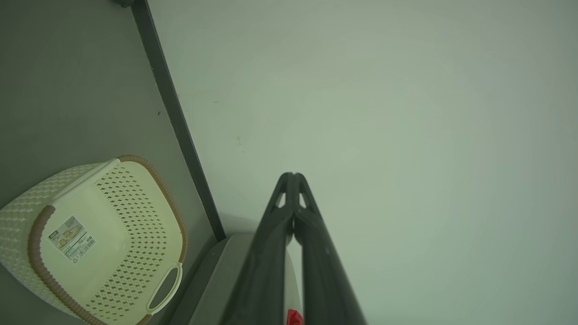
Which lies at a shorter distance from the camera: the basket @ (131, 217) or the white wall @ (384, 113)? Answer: basket
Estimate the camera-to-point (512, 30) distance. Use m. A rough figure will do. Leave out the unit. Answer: 0.48
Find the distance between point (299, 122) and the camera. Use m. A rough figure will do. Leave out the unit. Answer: 0.65
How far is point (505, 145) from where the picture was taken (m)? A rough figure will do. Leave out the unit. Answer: 0.61
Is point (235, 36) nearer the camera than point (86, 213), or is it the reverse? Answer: point (86, 213)
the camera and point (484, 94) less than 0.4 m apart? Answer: nope
